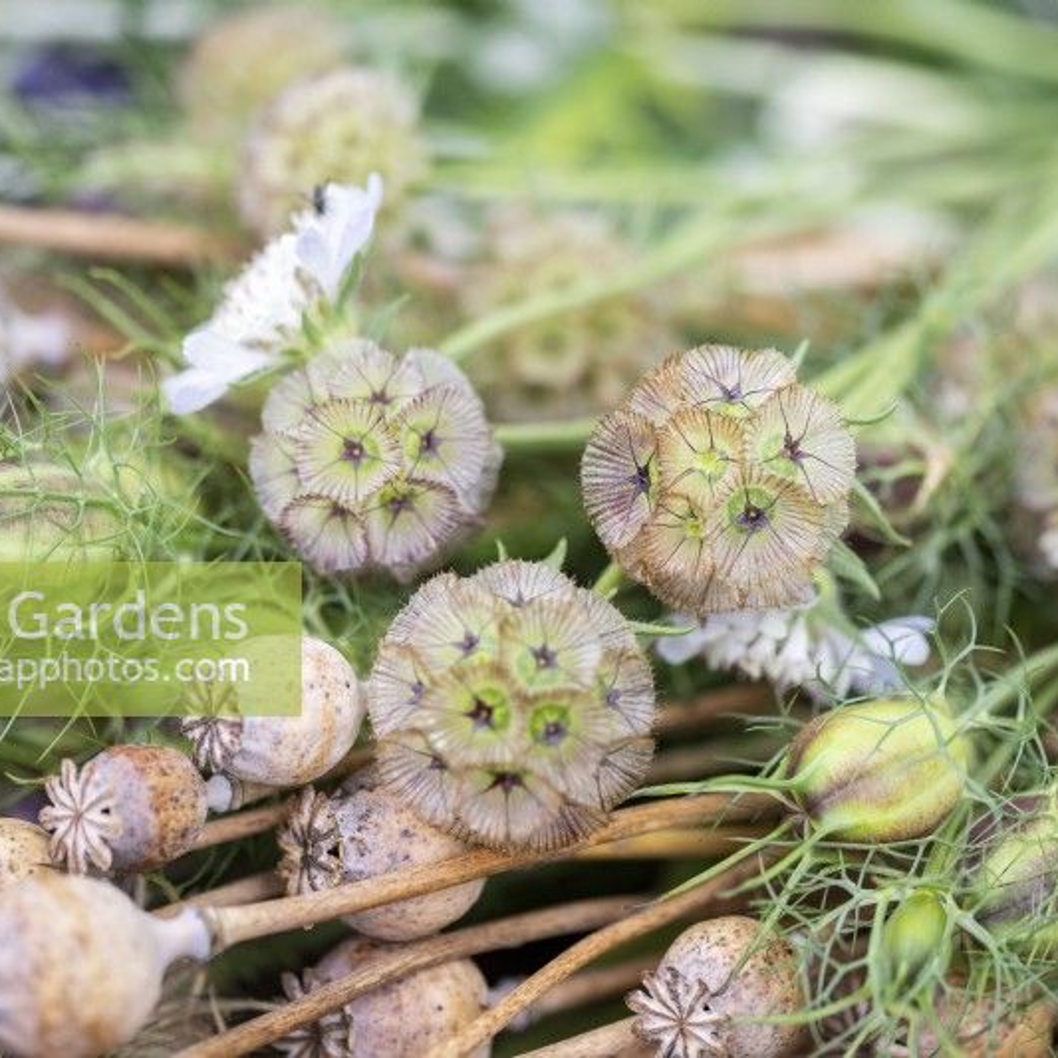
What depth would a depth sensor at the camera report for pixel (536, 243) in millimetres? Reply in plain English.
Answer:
Roughly 368 mm from the viewpoint.
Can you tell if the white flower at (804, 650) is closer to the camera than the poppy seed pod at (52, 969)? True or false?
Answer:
False
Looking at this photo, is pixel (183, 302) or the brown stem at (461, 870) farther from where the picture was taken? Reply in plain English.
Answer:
The farther one is pixel (183, 302).
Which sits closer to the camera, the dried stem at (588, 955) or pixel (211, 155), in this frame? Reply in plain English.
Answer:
The dried stem at (588, 955) is nearer.
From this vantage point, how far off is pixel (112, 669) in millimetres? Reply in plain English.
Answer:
About 289 mm from the camera.
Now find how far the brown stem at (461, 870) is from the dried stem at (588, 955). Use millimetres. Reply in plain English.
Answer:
I get 19 mm.
